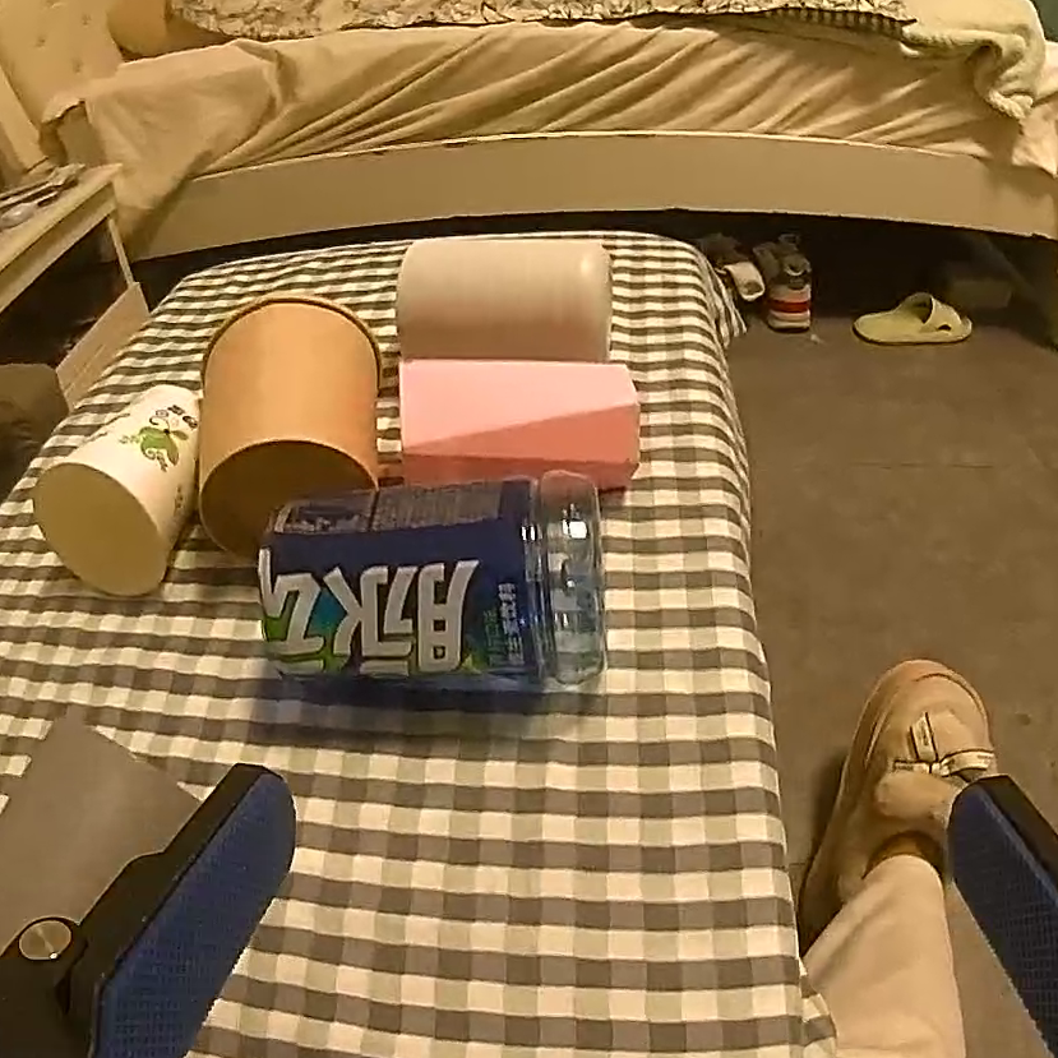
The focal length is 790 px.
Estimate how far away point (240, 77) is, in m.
1.03
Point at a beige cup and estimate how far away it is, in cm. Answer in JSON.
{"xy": [289, 379], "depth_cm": 27.9}
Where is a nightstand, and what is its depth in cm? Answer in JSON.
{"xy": [47, 292], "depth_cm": 104.6}
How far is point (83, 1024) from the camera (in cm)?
5.2
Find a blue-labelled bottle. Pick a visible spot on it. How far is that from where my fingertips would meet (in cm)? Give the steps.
Where the fingertips would meet: at (631, 764), depth ≈ 12.9 cm
Blue-labelled bottle: at (466, 586), depth ≈ 22.8 cm
Ahead = object depth - fingertip depth = 22.8 - 12.9 = 9.9 cm
Right of the fingertips ≈ -4.8 cm
Down from the fingertips ≈ -2.5 cm
Distance = sqrt(ahead^2 + right^2 + down^2) = sqrt(9.9^2 + (-4.8)^2 + (-2.5)^2) = 11.3 cm
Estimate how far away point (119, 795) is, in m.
0.17
